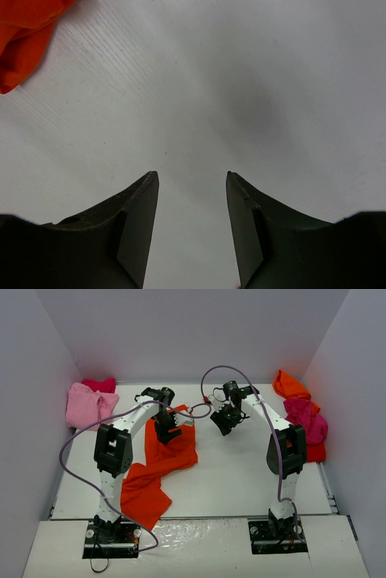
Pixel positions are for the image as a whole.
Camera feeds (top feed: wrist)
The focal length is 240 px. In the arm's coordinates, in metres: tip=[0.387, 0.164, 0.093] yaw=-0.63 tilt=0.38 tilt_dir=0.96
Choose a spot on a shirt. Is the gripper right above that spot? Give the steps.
Shirt: at (24, 36)
Spot straight below the gripper: (193, 122)
Gap right in the image ≈ -0.130 m
Gap up in the image ≈ 0.080 m
Image right, in the arm's axes = (cos(yaw), sin(yaw)) = (cos(-0.63), sin(-0.63)) = (0.808, -0.589)
Image up, in the arm's axes = (-sin(yaw), cos(yaw)) = (0.589, 0.808)
Move = gap right · image right + gap up · image up = -0.130 · (0.808, -0.589) + 0.080 · (0.589, 0.808) = (-0.058, 0.141) m
Goal = tip + move = (0.387, 0.164) + (-0.058, 0.141) = (0.329, 0.305) m
Distance to move = √((-0.058)² + 0.141²) = 0.152 m
Lined up (within 0.02 m)? 0.152 ≥ 0.02, so no
